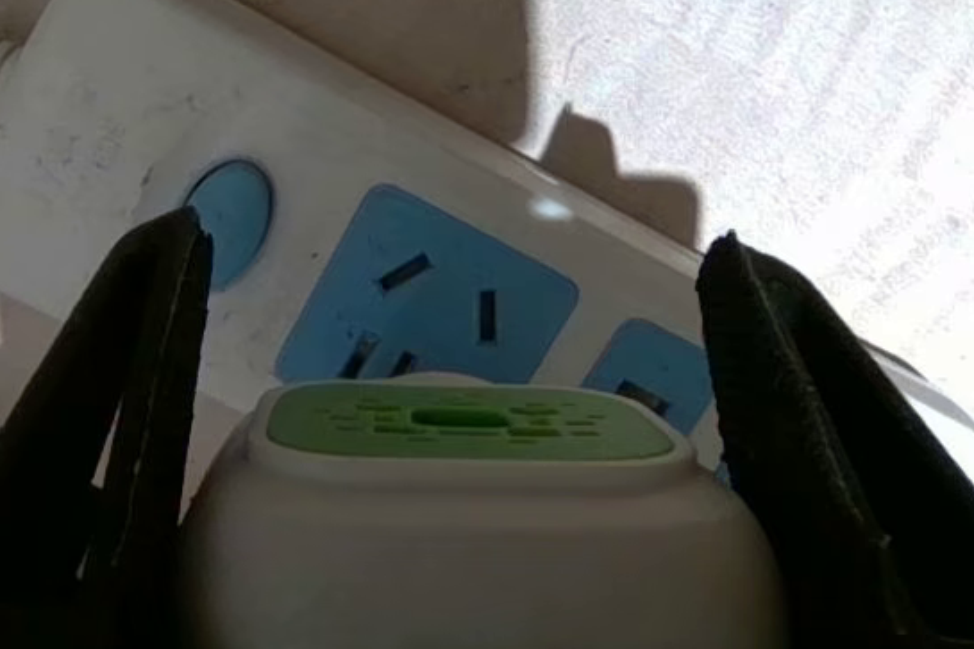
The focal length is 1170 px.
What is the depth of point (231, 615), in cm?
7.6
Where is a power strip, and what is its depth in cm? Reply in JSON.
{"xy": [413, 254], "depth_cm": 17.0}
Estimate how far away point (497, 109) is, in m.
0.193
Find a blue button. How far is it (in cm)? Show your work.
Pixel: (231, 201)
Endpoints: (220, 165), (249, 265)
Apparent span = √((249 − 220)² + (265 − 165)²) = 104 px
Real span ≈ 1.5 cm
Distance from the camera = focal length × real span / apparent span = 1170 × 1.5 / 104 = 16.9 cm
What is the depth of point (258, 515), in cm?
7.9
